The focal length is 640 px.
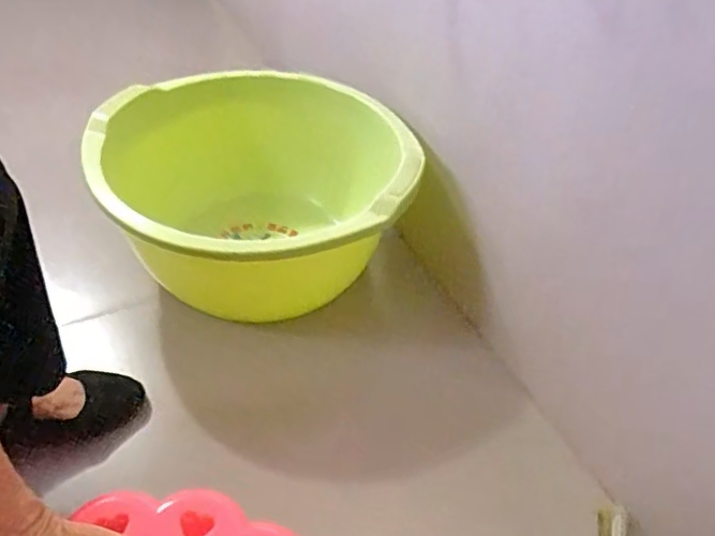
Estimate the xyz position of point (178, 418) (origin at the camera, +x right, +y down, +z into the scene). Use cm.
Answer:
(-20.5, 17.3, 73.5)

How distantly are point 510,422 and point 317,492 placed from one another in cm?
24.5

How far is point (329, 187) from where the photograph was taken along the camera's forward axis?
97.7 cm

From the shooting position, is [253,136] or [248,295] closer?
[248,295]

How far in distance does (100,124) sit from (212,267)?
226mm

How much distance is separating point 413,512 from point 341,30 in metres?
0.978

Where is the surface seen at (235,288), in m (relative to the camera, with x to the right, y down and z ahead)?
(-0.161, 0.027, 0.844)

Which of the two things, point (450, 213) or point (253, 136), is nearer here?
point (450, 213)

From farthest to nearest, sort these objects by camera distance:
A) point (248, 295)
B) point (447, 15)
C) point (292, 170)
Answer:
point (447, 15), point (292, 170), point (248, 295)

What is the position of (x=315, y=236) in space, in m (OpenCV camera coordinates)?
(-0.044, -0.034, 0.679)

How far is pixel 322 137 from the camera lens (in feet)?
3.165

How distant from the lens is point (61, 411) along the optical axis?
668 mm

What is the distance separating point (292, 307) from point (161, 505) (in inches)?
17.78

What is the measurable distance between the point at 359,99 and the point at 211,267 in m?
0.317

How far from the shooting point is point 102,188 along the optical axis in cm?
71.6

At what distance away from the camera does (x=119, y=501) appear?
385 mm

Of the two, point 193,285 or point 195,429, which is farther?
point 193,285

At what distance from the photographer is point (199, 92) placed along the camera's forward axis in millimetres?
993

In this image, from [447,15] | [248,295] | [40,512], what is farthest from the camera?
[447,15]

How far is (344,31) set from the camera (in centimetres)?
128.6

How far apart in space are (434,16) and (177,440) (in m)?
0.798

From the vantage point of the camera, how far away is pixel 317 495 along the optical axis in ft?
2.187

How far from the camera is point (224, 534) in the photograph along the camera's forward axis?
1.247 ft
